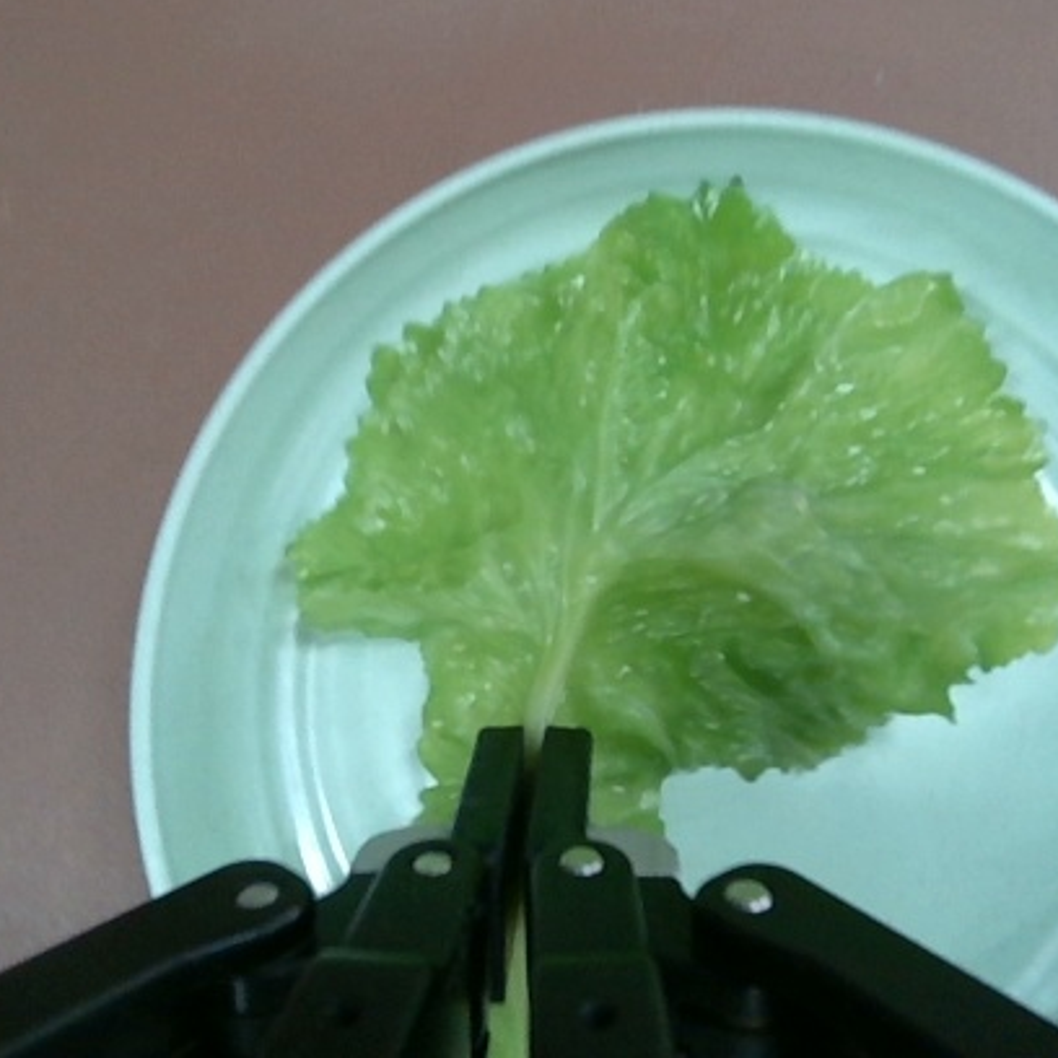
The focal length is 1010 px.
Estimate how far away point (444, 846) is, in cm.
12.3
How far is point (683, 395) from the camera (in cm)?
17.1
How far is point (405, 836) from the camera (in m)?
0.129
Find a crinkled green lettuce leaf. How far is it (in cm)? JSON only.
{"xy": [693, 499], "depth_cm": 16.6}
